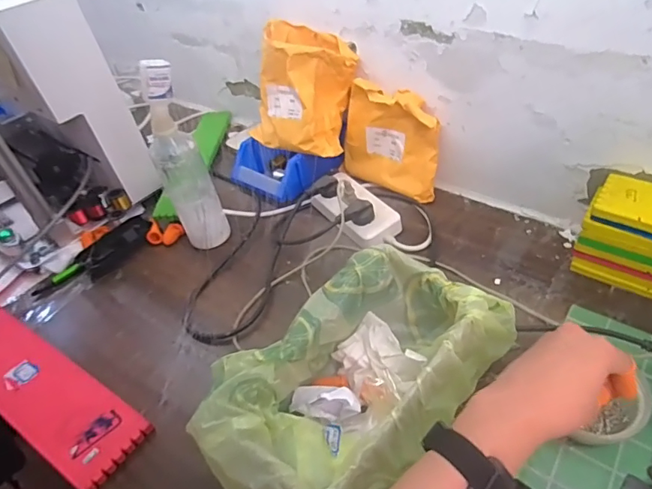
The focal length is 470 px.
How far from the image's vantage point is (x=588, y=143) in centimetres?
55.4

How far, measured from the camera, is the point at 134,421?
556 mm

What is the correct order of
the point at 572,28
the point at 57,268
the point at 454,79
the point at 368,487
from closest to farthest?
the point at 368,487 → the point at 572,28 → the point at 454,79 → the point at 57,268

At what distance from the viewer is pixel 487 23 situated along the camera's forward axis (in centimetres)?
54.5

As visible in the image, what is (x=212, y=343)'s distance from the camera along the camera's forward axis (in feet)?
2.025

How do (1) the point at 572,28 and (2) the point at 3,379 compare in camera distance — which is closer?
(1) the point at 572,28

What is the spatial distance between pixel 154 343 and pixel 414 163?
1.424ft

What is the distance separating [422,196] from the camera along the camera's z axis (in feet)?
2.383

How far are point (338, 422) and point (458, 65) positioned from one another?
0.467 metres

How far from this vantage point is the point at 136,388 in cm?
59.3

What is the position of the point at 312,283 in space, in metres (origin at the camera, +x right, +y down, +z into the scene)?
(-0.014, 0.050, 0.664)

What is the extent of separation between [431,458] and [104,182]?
72.0 cm

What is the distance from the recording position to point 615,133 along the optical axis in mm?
526

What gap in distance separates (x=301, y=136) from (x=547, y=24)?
384 millimetres

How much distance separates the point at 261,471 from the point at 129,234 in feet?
1.575

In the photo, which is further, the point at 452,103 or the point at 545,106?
the point at 452,103

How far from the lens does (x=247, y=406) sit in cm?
44.5

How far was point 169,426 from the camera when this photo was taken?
559 mm

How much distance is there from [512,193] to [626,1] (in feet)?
1.000

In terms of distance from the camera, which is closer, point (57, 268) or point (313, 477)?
point (313, 477)

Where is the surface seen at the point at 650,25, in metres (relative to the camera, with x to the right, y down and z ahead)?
(0.340, -0.229, 0.437)

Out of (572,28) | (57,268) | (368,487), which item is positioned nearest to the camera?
(368,487)

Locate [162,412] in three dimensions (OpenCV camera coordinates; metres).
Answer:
(-0.176, 0.183, 0.569)
